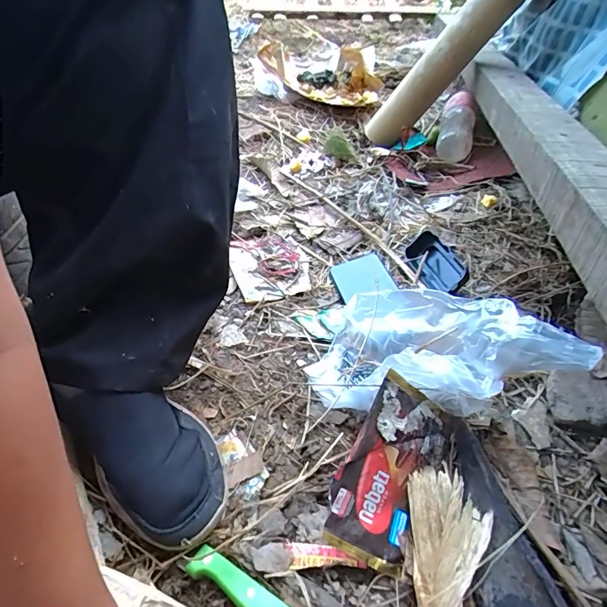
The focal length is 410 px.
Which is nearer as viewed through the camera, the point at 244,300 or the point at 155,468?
the point at 155,468

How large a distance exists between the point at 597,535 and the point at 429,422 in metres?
0.157

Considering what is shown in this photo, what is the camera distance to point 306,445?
414mm

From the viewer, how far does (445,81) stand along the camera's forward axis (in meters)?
0.783

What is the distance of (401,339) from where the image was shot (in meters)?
0.429

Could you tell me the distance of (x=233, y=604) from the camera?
0.317 metres

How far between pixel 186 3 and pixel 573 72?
0.680m

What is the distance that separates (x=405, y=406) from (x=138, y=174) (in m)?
0.309

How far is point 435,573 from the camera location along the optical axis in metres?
0.307

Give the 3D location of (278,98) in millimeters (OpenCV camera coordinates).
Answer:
(-63, -509, 1017)

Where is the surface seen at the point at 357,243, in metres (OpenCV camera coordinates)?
(0.087, -0.096, 0.653)

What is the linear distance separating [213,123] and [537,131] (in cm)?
41.1

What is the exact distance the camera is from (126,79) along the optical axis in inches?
13.00

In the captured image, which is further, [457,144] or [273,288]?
[457,144]

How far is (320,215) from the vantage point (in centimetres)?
71.8

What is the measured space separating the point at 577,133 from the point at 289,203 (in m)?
0.437

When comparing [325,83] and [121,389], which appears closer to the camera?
[121,389]

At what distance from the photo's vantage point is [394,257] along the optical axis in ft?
1.998

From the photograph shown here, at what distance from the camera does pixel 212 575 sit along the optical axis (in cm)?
32.4

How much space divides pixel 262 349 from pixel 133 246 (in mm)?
203

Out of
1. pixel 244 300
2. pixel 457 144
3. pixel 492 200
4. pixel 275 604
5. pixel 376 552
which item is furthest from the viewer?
pixel 457 144

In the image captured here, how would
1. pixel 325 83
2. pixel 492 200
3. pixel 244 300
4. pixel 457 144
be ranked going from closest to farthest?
pixel 244 300, pixel 492 200, pixel 457 144, pixel 325 83

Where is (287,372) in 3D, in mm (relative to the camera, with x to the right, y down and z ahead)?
(-19, 81, 477)
